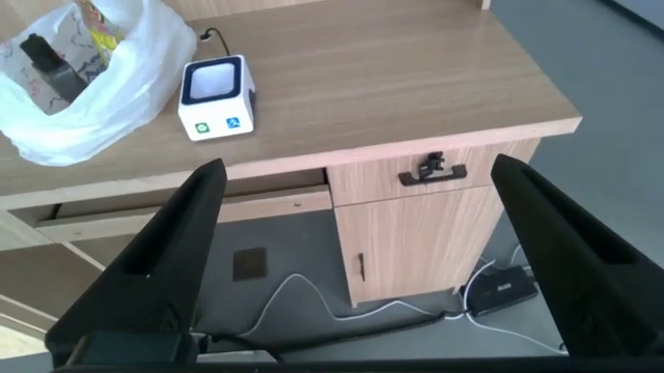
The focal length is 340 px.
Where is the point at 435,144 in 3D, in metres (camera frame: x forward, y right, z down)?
(0.475, 0.149, -0.059)

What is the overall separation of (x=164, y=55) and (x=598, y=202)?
1442mm

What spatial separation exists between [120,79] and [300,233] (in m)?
0.788

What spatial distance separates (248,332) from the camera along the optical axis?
1003mm

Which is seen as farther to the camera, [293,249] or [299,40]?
[293,249]

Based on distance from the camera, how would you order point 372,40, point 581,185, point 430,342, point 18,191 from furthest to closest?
point 581,185, point 430,342, point 372,40, point 18,191

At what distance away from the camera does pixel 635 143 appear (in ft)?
4.487

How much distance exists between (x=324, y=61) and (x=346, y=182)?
0.747 feet

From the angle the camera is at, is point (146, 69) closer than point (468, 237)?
Yes

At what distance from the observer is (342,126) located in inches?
19.68

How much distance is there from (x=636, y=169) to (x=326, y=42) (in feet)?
4.519

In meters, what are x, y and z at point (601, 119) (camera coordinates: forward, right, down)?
(1.456, 1.191, -0.295)

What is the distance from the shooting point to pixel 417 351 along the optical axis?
0.973m

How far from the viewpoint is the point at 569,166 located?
132.2cm

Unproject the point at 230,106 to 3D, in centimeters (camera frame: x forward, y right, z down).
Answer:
(47.1, -13.9, -11.3)

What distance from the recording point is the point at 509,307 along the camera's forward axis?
1.025 meters

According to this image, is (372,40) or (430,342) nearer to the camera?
(372,40)

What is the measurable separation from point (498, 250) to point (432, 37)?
0.781 metres

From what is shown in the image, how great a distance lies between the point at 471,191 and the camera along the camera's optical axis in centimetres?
60.6

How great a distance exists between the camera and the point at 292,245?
1.139m

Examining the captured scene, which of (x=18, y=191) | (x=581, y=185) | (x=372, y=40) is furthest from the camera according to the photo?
(x=581, y=185)

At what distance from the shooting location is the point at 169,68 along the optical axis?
1.846 ft

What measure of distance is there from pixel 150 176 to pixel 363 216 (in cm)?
36.8
